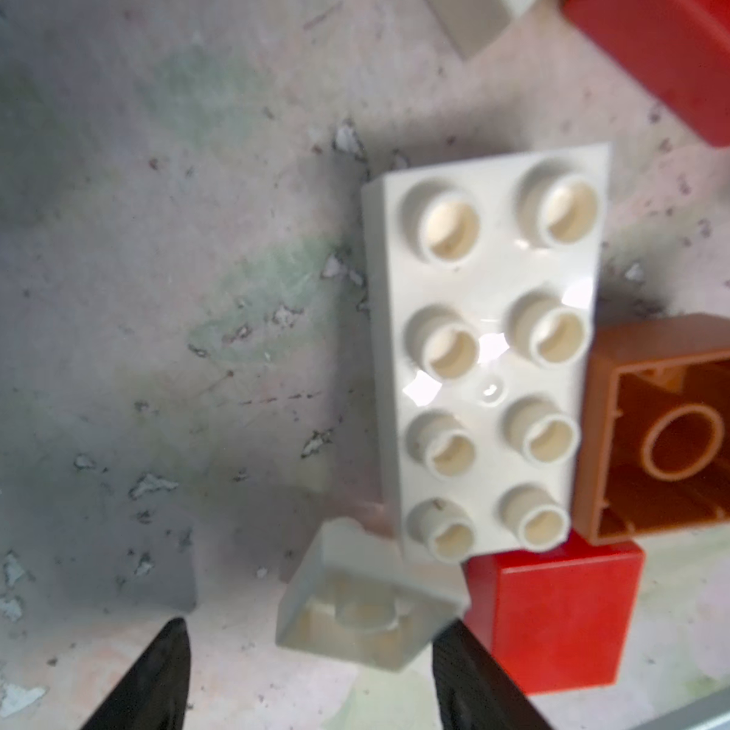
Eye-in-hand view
<question>Which of the red brick at pixel (557, 619) or the brown brick at pixel (689, 429) sits with a smaller gap to the image's upper border?</question>
<answer>the brown brick</answer>
<question>Measuring each object's horizontal distance from the right edge of the image, which is farther, the long white brick at pixel (487, 340) or the brown brick at pixel (689, 429)?</question>
<answer>the long white brick</answer>
<question>If you stuck a marker halfway between the brown brick at pixel (689, 429) and the red brick at pixel (557, 619), which side of the marker would the red brick at pixel (557, 619) be on, right or left?</question>
<answer>left</answer>
<question>If each object's y is its pixel distance from the top edge of the image, which is nearer zero, the red brick at pixel (557, 619) or the long white brick at pixel (487, 340)?</question>
<answer>the long white brick</answer>
